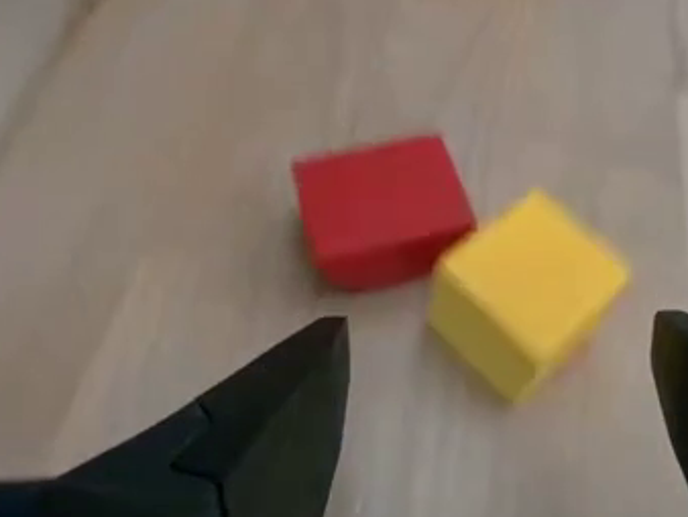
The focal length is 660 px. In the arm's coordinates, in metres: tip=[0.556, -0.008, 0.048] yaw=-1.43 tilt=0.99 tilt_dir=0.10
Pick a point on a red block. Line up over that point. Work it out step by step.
Red block: at (385, 214)
Going straight down, the gripper lands at: (467, 437)
Error right in the image ~ -0.019 m
Error up in the image ~ 0.043 m
Image right, in the arm's axes = (cos(yaw), sin(yaw)) = (cos(-1.43), sin(-1.43)) = (0.140, -0.990)
Image up, in the arm's axes = (-sin(yaw), cos(yaw)) = (0.990, 0.140)
Move = error right * image right + error up * image up = -0.019 * (0.140, -0.990) + 0.043 * (0.990, 0.140) = (0.040, 0.025) m
Goal = tip + move = (0.556, -0.008) + (0.040, 0.025) = (0.596, 0.017) m
Distance to move = sqrt(0.040**2 + 0.025**2) = 0.047 m
Already lined up (within 0.02 m)? 0.047 >= 0.02, so no
